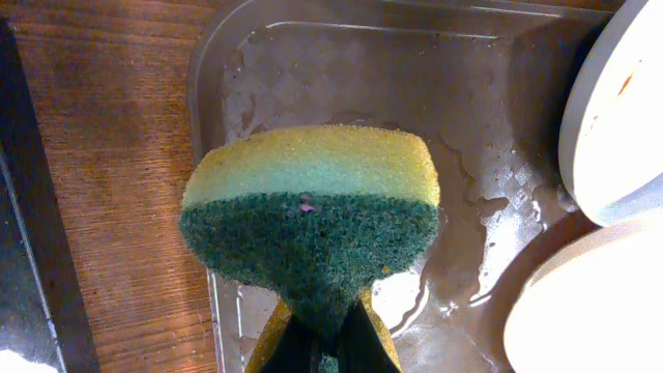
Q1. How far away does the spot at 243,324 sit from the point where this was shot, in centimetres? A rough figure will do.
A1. 20 centimetres

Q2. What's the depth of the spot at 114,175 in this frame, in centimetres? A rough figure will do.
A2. 15 centimetres

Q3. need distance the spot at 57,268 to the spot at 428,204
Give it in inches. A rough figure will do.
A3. 7 inches

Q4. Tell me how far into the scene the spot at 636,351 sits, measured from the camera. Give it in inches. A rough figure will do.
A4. 13 inches

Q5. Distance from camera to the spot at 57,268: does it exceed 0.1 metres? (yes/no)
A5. yes

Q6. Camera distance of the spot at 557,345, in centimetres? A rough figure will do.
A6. 29 centimetres

